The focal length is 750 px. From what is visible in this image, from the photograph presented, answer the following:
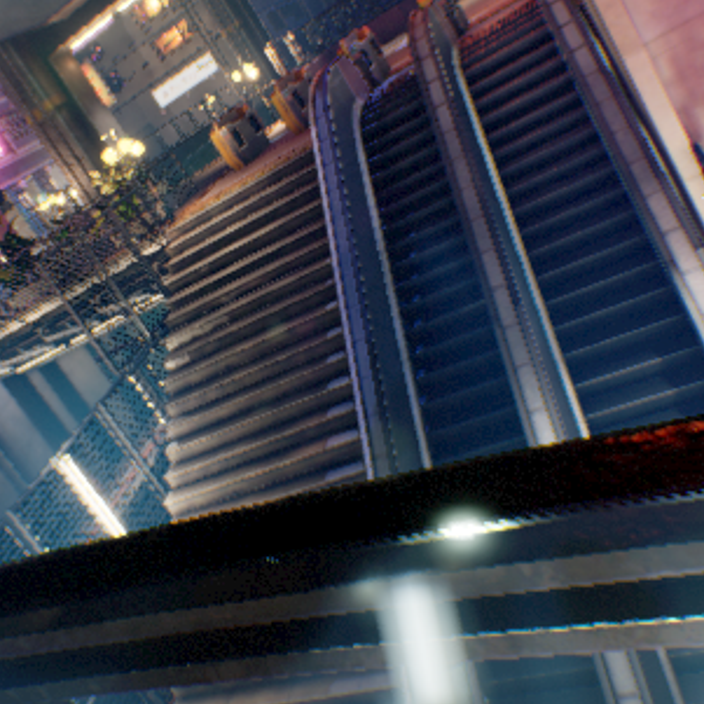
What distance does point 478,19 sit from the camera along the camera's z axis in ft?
53.0

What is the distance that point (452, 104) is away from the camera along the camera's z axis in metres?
11.1

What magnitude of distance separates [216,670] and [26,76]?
27.4 meters

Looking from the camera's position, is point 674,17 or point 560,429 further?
point 560,429

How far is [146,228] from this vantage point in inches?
611

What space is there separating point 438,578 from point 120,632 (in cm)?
71

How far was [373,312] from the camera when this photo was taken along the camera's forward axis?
1069cm

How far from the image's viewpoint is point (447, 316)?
11.2 metres

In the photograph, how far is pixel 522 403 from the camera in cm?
894

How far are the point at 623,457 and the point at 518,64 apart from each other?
11958 millimetres

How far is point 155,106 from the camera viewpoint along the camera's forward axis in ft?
192

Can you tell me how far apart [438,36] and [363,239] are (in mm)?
4054

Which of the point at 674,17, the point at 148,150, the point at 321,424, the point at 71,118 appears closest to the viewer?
the point at 674,17

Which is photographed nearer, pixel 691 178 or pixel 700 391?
pixel 691 178

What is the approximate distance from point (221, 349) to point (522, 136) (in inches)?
234

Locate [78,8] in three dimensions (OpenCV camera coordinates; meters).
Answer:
(-9.36, -11.77, 23.39)

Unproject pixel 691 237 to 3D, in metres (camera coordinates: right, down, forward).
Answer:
(3.60, -1.31, 8.81)

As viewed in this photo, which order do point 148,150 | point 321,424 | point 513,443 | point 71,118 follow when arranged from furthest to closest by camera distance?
point 148,150 > point 71,118 > point 321,424 > point 513,443

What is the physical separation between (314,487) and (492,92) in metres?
6.87

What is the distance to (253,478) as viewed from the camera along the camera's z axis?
1140 centimetres

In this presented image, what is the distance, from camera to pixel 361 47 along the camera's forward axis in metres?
15.7

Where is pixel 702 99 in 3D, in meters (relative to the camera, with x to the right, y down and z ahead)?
(3.42, -2.57, 7.93)
